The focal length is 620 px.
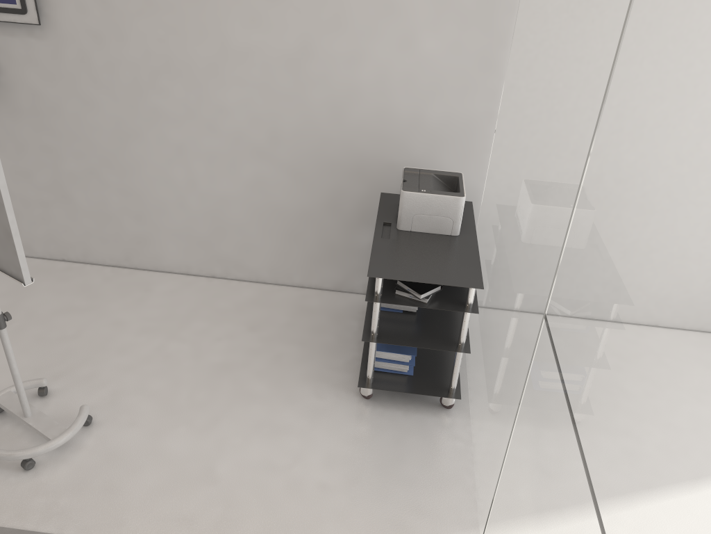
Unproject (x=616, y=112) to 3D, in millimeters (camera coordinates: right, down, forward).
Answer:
(669, -396, 1577)

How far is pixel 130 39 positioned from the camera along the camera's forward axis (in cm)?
362

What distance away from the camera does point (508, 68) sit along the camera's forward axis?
341 cm

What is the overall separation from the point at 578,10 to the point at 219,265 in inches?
119

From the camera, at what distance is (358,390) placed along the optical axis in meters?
3.54

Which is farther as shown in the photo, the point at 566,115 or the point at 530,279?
the point at 530,279

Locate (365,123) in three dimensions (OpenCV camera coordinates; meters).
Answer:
(0.06, -0.87, 3.74)

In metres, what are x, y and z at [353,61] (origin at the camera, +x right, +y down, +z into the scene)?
(-0.01, -1.18, 3.55)

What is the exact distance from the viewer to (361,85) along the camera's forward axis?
3.62 m

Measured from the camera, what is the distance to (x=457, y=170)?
3.83 meters

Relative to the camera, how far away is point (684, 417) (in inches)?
42.0

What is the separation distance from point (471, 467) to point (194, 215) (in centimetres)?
243

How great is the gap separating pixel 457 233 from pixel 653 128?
2.07 meters

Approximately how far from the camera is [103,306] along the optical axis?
407 cm

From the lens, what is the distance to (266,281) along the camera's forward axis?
14.5ft

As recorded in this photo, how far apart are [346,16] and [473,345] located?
1999 mm

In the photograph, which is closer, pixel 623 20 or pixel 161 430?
pixel 623 20

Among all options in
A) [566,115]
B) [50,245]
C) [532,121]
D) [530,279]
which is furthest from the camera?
[50,245]

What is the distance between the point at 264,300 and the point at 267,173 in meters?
0.87

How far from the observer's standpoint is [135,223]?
4.28 metres

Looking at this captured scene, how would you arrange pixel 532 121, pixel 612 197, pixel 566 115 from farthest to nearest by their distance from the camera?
pixel 532 121, pixel 566 115, pixel 612 197

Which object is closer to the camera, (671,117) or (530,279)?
(671,117)

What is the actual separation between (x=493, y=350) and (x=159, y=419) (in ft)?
5.83
